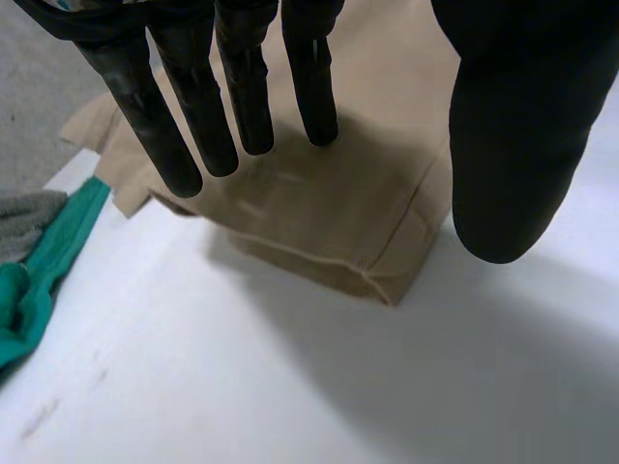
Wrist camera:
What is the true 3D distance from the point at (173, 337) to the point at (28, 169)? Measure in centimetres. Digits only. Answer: 62.1
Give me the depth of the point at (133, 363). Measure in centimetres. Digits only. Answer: 20.5
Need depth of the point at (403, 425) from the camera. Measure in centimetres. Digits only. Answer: 12.8
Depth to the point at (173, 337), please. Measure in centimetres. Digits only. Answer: 20.2
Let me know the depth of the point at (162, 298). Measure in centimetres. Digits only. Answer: 22.9
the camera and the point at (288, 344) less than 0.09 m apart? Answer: Nope.
